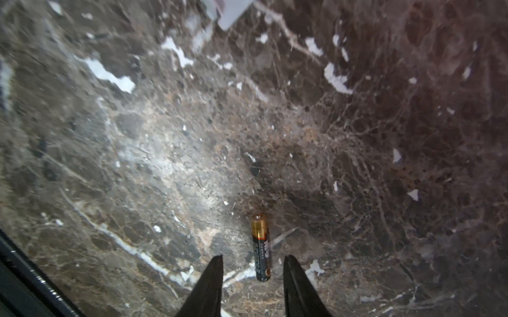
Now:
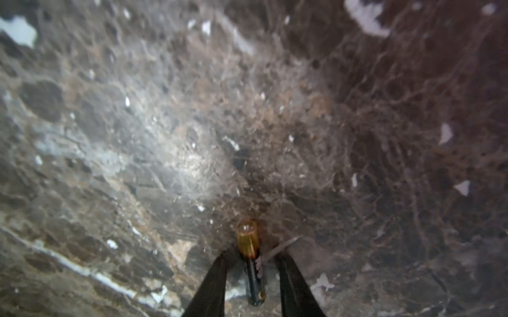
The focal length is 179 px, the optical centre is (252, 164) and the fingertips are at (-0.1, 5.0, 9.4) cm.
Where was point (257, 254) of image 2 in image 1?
[265, 238]
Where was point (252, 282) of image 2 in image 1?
[260, 260]
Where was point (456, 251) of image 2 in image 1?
[416, 244]
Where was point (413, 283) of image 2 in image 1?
[385, 271]
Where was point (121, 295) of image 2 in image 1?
[156, 273]
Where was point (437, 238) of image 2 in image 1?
[400, 233]
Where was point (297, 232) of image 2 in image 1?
[295, 224]
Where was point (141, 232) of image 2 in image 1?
[180, 219]
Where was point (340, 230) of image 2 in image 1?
[327, 224]
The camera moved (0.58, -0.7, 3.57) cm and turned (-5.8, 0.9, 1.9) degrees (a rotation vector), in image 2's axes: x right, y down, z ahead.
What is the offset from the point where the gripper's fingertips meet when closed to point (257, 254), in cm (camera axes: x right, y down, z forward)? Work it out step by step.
In image 1: (265, 238)
Lens distortion: small
Corrected for the turn = (265, 238) rotated by (5.8, -0.9, -1.9) degrees = (264, 217)
Shift in y = 217 - 254 = -37 px
Pixels from centre = 217 - 164 = 53 px
Depth = (focal length * move down - pixels from centre * move ahead) / shift = (179 * (-0.7) - 53 * 3.57) / (-37) = (-125.3 - 189.21) / (-37) = -314.51 / (-37) = 8.5 cm
Right of the camera ≈ 0.2 cm
Down from the camera ≈ 4.0 cm
Offset = (right, down, depth) - fingertips = (0.2, 4.0, 8.5) - (-0.1, 5.0, 9.4) = (0.3, -1.0, -0.9) cm
Between the fingers? maybe
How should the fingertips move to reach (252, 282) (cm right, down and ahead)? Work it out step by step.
In image 1: (260, 260)
Lens distortion: small
Corrected for the turn = (260, 260) rotated by (5.8, -0.9, -1.9) degrees = (260, 237)
Shift in y = 237 - 282 = -45 px
Pixels from centre = 237 - 164 = 73 px
Depth = (focal length * move down - pixels from centre * move ahead) / shift = (179 * (-0.7) - 73 * 3.57) / (-45) = (-125.3 - 260.61) / (-45) = -385.91 / (-45) = 8.6 cm
Right of the camera ≈ 0.0 cm
Down from the camera ≈ 5.3 cm
Offset = (right, down, depth) - fingertips = (0.0, 5.3, 8.6) - (-0.1, 5.0, 9.4) = (0.1, 0.3, -0.8) cm
Between the fingers? yes
